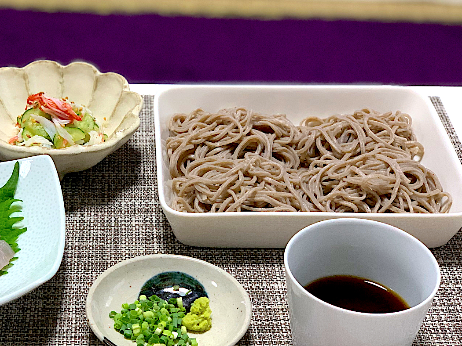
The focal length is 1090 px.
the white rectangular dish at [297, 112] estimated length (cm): 20.6
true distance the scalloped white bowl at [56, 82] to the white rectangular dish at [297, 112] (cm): 17.8
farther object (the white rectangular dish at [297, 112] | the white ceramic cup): white rectangular dish
